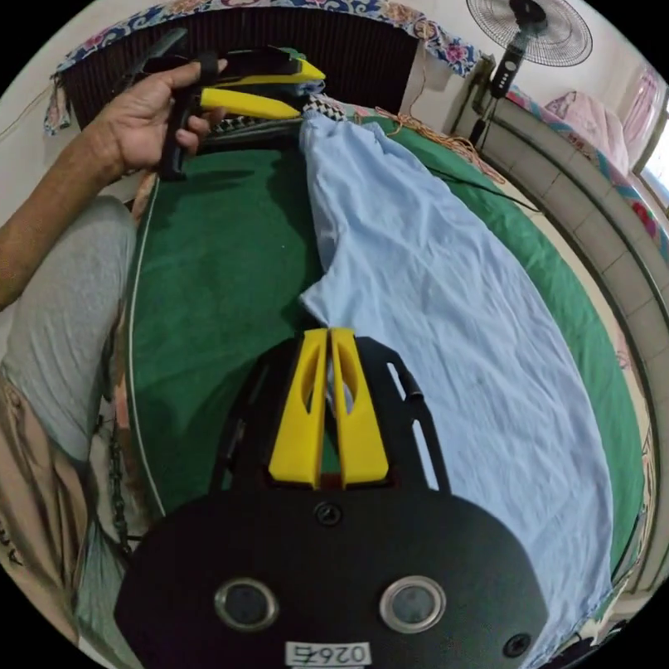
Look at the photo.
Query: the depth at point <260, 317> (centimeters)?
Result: Close to 23.1 cm.
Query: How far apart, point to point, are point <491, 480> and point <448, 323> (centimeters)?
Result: Just about 18.4 cm.
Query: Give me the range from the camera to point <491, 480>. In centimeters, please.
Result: 18.4 cm, roughly.
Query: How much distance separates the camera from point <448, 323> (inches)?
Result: Maybe 9.8 in.
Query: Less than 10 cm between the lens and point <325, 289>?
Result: no
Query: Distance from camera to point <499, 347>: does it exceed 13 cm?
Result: yes
